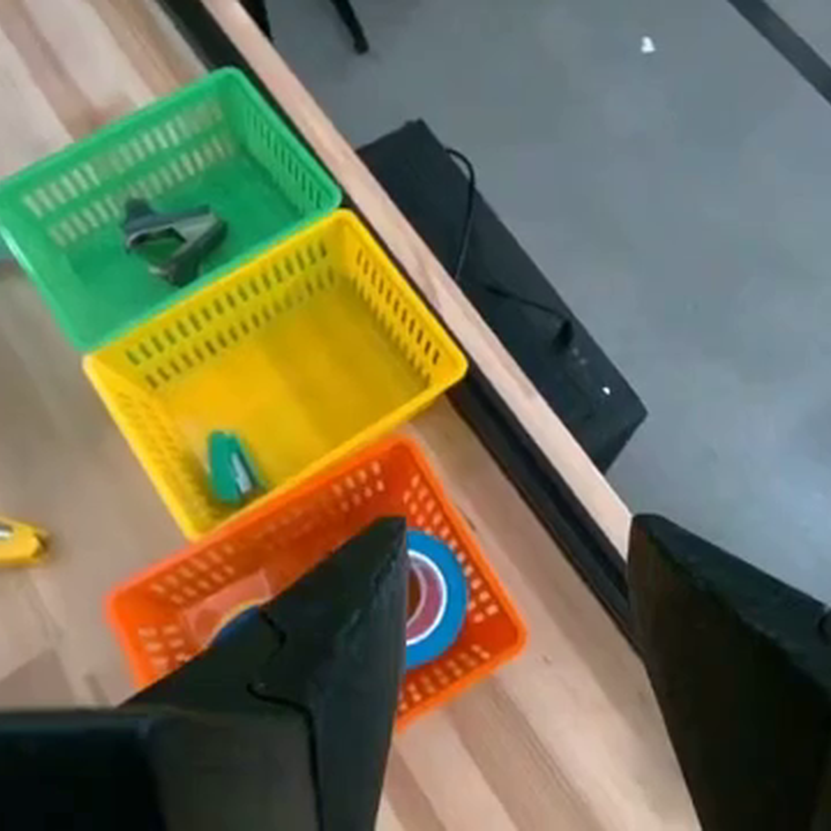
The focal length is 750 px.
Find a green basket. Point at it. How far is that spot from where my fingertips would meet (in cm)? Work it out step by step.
Where the fingertips would meet: pixel (531, 544), depth: about 10.9 cm
Green basket: pixel (204, 148), depth: about 44.1 cm
Ahead = object depth - fingertip depth = 44.1 - 10.9 = 33.2 cm
Right of the fingertips: about -16.1 cm
Down from the fingertips: about -17.7 cm
Straight-line distance = sqrt(ahead^2 + right^2 + down^2) = sqrt(33.2^2 + (-16.1)^2 + (-17.7)^2) = 40.9 cm
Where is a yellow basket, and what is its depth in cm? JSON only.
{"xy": [301, 356], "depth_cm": 42.0}
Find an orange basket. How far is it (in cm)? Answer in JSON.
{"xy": [250, 557], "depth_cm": 36.3}
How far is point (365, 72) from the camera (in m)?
1.545
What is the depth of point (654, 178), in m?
1.502
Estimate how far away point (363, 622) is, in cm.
7.5
